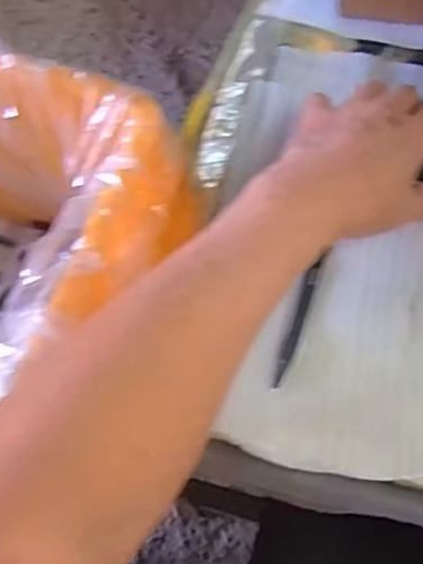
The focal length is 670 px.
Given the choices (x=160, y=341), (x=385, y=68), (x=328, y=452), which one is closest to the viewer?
(x=160, y=341)

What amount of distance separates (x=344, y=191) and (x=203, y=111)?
176 millimetres

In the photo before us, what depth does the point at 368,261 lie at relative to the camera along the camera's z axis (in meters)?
0.38

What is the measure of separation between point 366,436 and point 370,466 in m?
0.01

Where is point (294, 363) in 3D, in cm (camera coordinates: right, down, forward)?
(4.5, 4.3, 35.0)

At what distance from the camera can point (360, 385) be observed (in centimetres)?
33.9

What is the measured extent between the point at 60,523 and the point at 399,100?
0.28 m

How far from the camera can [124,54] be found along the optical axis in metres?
1.15

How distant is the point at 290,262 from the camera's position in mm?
305

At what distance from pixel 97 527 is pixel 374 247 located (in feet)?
0.74

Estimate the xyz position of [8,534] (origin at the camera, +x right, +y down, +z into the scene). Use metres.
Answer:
(-0.061, 0.077, 0.214)

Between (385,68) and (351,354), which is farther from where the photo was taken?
(385,68)

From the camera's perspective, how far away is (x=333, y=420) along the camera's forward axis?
331 millimetres

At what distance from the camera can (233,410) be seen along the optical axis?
33.5cm

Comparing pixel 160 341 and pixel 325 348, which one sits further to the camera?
pixel 325 348

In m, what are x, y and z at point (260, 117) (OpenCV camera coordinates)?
(0.032, -0.105, 0.428)

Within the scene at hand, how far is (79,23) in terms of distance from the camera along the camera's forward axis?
116.7 centimetres

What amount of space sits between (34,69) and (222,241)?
0.18m

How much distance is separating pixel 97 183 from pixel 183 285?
0.12 m

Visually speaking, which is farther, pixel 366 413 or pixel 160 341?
pixel 366 413

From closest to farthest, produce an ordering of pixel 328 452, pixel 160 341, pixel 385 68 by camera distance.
pixel 160 341, pixel 328 452, pixel 385 68

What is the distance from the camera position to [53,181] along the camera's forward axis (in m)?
0.45

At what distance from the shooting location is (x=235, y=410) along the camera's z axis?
1.098 feet
